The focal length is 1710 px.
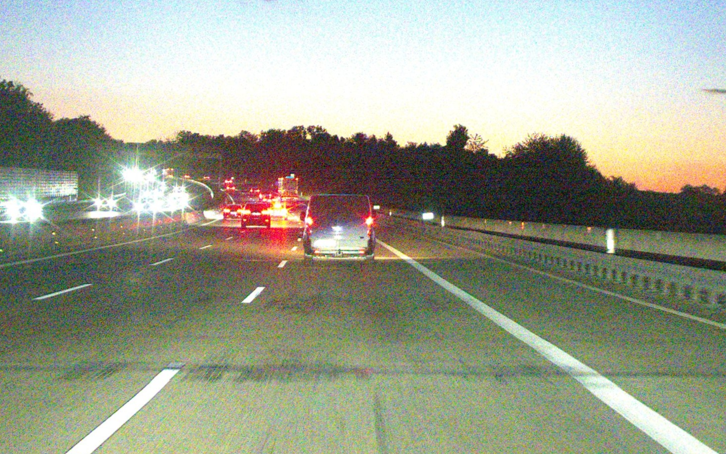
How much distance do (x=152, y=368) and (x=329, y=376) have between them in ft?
5.67

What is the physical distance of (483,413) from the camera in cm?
1325

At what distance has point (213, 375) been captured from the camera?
1589 cm

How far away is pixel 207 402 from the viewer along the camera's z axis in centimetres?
1379

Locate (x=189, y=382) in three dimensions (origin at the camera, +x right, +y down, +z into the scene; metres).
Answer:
(-1.55, 1.38, 15.22)

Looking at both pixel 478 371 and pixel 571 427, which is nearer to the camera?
pixel 571 427

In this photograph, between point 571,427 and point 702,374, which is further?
point 702,374

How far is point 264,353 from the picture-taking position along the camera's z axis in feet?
59.5

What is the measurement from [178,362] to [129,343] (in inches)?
91.9

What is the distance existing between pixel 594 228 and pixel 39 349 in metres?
32.6

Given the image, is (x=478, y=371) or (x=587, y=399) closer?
(x=587, y=399)

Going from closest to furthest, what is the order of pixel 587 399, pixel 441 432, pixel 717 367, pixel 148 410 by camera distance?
pixel 441 432 → pixel 148 410 → pixel 587 399 → pixel 717 367

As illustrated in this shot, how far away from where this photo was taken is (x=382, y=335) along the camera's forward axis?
69.9 feet

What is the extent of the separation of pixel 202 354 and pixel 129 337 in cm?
261

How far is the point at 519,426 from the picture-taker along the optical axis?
41.1 feet

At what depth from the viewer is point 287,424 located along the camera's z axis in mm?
12503

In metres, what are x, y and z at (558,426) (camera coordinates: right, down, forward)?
(1.44, 1.46, 12.58)

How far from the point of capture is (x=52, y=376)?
50.9ft

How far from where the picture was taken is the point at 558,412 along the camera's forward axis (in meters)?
13.6

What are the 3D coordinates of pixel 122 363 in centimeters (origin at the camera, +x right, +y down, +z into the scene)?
(-241, 135, 1711)

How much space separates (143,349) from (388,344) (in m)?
2.96

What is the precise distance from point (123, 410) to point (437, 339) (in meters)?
8.09

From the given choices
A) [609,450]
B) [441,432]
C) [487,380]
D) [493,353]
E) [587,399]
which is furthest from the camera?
[493,353]
